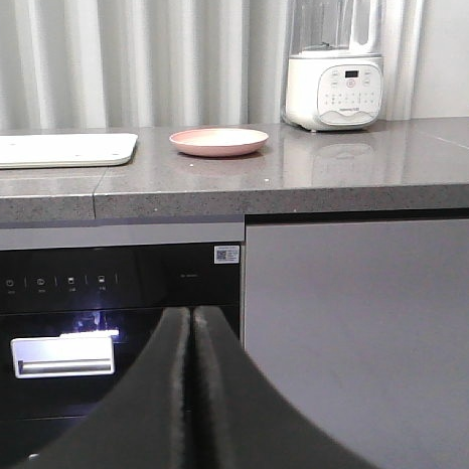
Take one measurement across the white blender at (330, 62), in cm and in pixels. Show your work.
Actual size: about 20.4 cm
Edges: (289, 62), (381, 62)
Apparent size = 381 - 289 = 92 px
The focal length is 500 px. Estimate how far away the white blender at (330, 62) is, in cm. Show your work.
Distance = focal length * actual size / apparent size = 500 * 20.4 / 92 = 110.9 cm
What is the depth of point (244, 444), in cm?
6.5
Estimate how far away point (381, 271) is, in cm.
80.3
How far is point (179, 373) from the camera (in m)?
0.088
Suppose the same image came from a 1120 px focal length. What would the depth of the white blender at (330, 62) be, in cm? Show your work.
Distance = focal length * actual size / apparent size = 1120 * 20.4 / 92 = 248.3 cm
